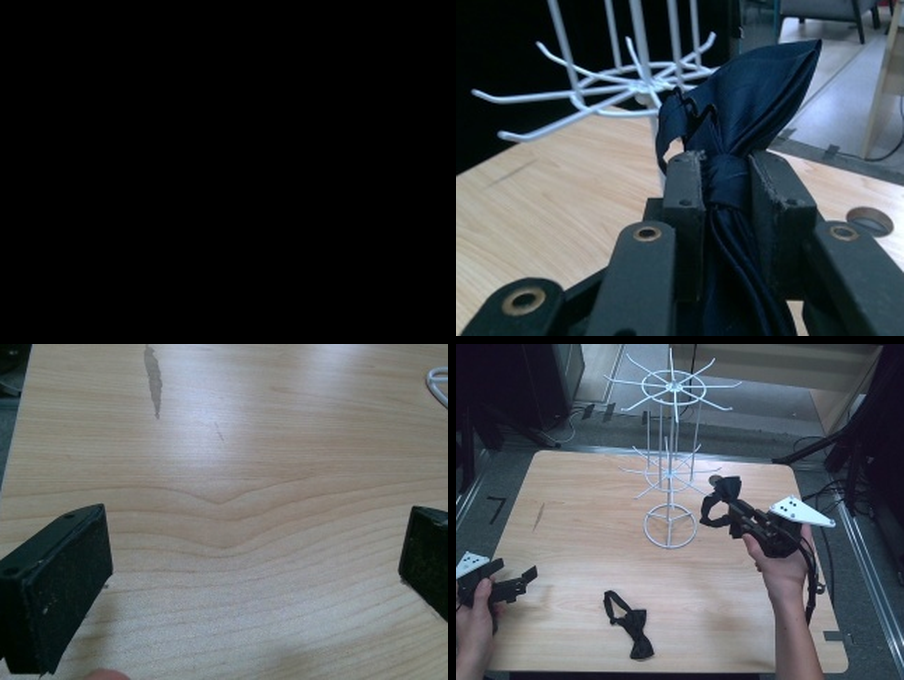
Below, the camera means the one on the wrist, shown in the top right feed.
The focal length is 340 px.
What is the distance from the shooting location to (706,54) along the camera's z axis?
147.8 cm

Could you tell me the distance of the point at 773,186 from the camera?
0.273ft

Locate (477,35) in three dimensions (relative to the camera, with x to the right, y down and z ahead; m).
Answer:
(-0.486, -0.319, 0.841)

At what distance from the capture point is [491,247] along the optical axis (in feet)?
1.35

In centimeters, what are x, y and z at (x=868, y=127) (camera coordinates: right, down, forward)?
(82.6, -17.7, 145.8)

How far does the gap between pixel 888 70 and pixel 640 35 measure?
53.48 inches

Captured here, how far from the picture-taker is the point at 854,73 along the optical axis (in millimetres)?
2273

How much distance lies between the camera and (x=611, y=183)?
1.605 feet

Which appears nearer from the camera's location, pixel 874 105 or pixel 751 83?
pixel 751 83

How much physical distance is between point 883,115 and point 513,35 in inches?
58.61

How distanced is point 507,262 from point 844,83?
2292 millimetres

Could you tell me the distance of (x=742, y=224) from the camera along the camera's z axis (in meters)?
0.09

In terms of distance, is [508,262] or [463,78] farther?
[463,78]

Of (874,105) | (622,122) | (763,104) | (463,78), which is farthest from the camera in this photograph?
(874,105)

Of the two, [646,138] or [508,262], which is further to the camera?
[646,138]

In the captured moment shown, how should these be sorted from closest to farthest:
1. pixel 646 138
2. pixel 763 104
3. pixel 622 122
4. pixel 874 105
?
pixel 763 104 → pixel 646 138 → pixel 622 122 → pixel 874 105

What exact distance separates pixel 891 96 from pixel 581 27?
1.31m

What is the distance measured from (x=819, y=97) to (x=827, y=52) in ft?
2.81

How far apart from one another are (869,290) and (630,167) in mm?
473

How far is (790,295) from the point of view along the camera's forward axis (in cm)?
8.2

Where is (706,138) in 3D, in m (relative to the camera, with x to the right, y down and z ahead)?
(0.009, -0.010, 0.112)

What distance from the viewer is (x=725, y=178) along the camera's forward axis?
0.10 metres

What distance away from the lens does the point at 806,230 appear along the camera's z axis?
7.6 centimetres
